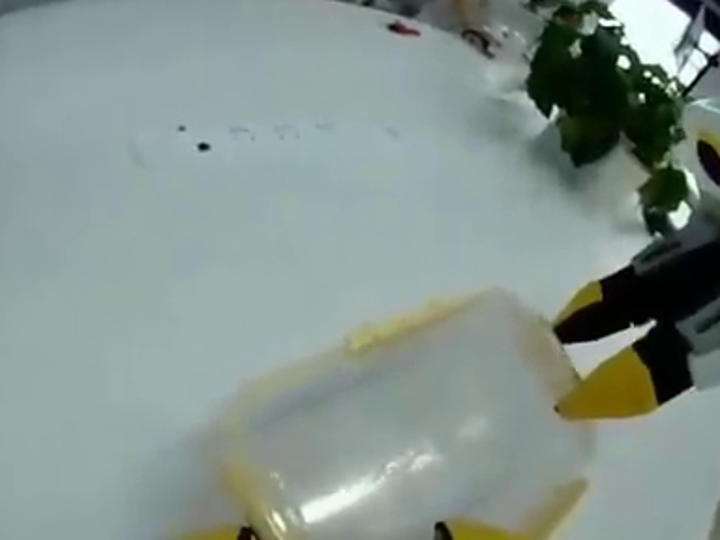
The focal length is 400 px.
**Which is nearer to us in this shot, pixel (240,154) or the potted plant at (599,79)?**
Pixel (240,154)

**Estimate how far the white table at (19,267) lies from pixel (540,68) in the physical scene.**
~64.0 cm

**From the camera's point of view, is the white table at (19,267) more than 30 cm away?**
No

